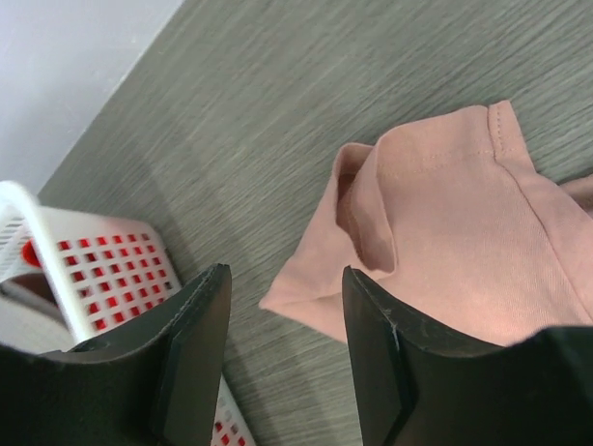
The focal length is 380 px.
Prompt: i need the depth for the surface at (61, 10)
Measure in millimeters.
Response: 231 millimeters

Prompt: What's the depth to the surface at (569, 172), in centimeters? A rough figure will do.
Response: 17 centimeters

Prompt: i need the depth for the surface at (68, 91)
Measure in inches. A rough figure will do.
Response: 12 inches

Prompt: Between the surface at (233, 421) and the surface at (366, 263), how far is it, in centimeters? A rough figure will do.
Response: 17 centimeters

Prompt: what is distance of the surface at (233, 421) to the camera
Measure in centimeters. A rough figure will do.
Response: 27 centimeters

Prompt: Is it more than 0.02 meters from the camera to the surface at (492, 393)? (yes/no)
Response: yes

